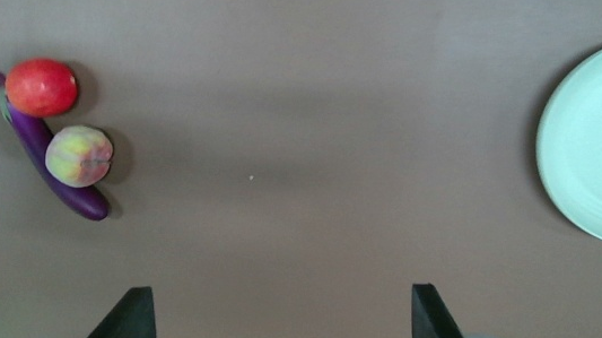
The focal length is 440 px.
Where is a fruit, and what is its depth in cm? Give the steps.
Pixel: (42, 89)
Endpoints: (41, 58), (41, 117)
Apparent span = 117 − 58 = 59 px
Physical span ≈ 7.5 cm
Depth = focal length × physical span ÷ apparent span = 440 × 7.5 ÷ 59 = 55.9 cm
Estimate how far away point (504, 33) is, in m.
0.47
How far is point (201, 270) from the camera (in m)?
0.60
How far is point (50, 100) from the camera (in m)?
0.55
